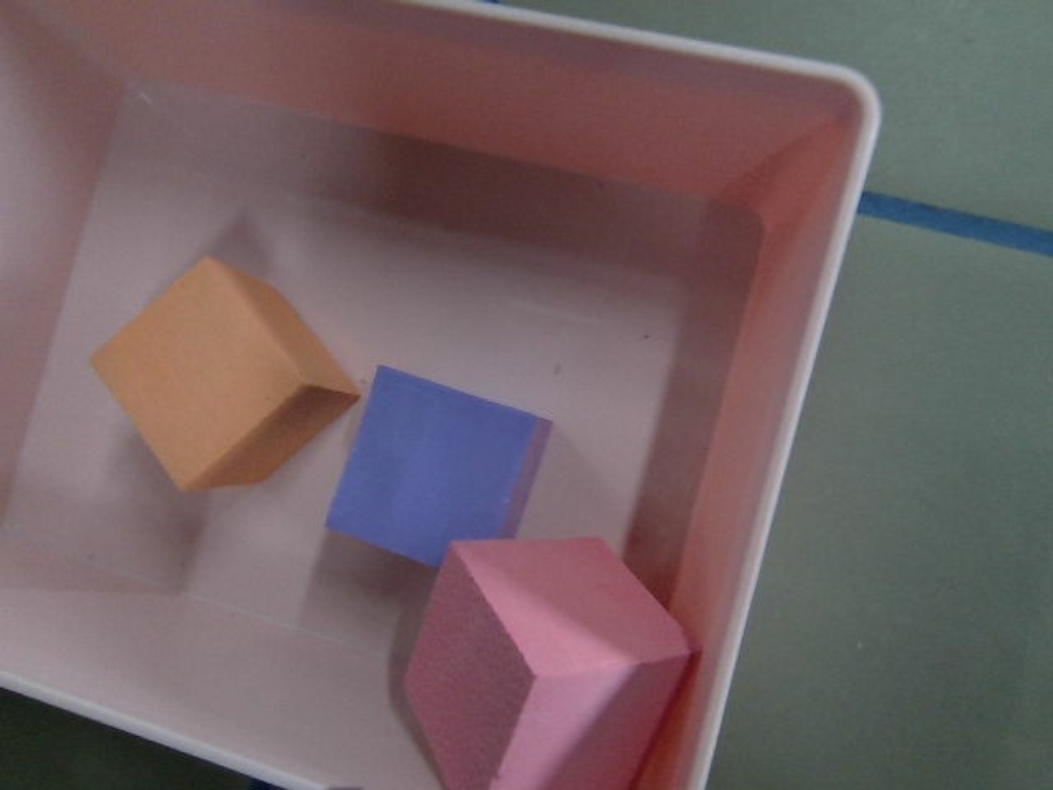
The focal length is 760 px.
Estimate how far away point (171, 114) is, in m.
0.35
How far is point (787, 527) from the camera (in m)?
0.31
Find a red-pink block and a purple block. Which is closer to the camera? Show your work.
Red-pink block: at (547, 665), depth ≈ 20.6 cm
Purple block: at (445, 460), depth ≈ 26.5 cm
Compare the depths: 20.6 < 26.5
Closer to the camera: red-pink block
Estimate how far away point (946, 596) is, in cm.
30.1
